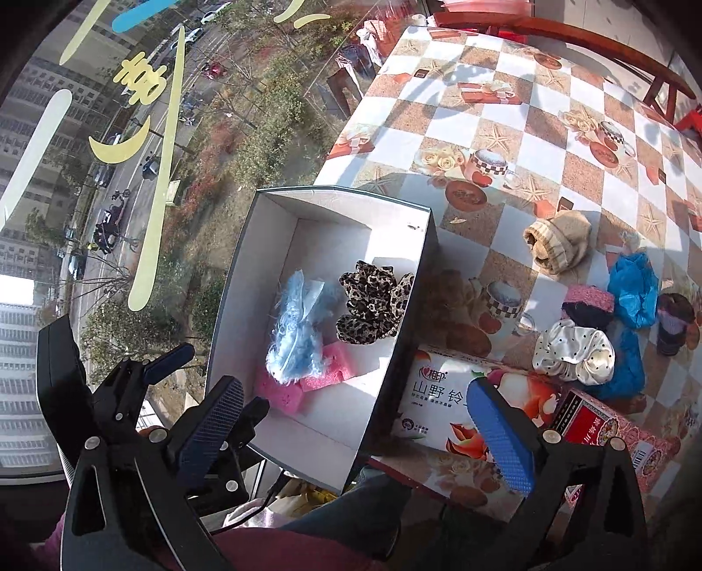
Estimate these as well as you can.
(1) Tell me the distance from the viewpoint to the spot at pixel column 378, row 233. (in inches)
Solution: 12.9in
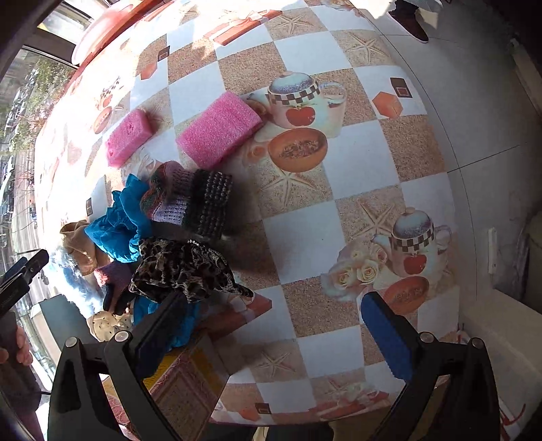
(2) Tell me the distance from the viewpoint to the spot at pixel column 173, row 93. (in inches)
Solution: 9.4in
